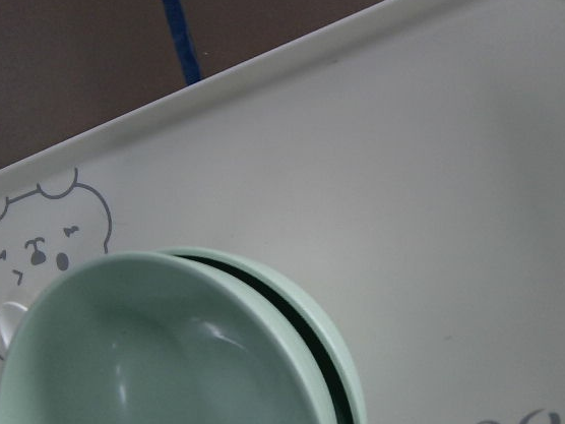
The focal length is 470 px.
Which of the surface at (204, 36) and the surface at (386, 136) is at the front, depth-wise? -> Closer: the surface at (386, 136)
